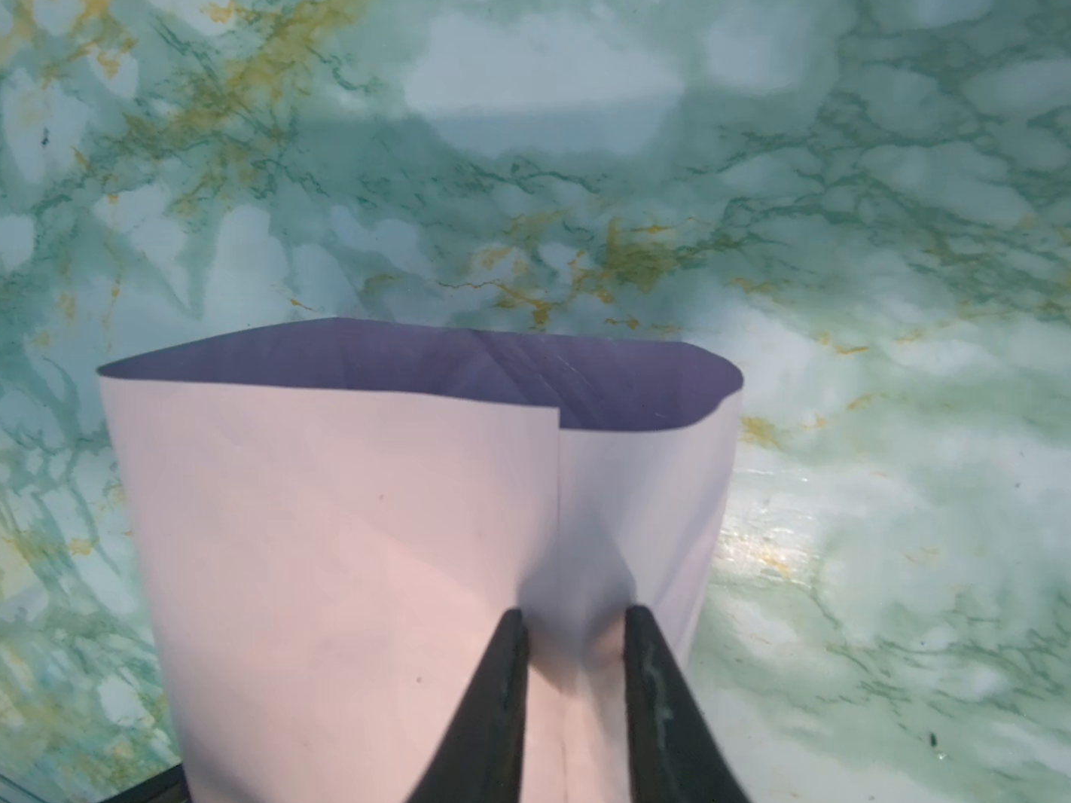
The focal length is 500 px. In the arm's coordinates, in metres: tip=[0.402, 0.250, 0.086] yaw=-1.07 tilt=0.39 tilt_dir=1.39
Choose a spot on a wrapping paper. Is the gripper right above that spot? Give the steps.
Wrapping paper: pixel (379, 483)
Going straight down, the gripper lands at: (564, 637)
Gap right in the picture ≈ -0.035 m
Gap up in the picture ≈ 0.026 m
Picture right, in the arm's axes = (cos(yaw), sin(yaw)) = (cos(-1.07), sin(-1.07)) = (0.480, -0.877)
Picture up, in the arm's axes = (-sin(yaw), cos(yaw)) = (0.877, 0.480)
Move = gap right × picture right + gap up × picture up = -0.035 × (0.480, -0.877) + 0.026 × (0.877, 0.480) = (0.006, 0.043) m
New position = tip + move = (0.402, 0.250) + (0.006, 0.043) = (0.408, 0.293) m
Length of the move = √(0.006² + 0.043²) = 0.043 m
Lined up (within 0.02 m)? 0.043 ≥ 0.02, so no
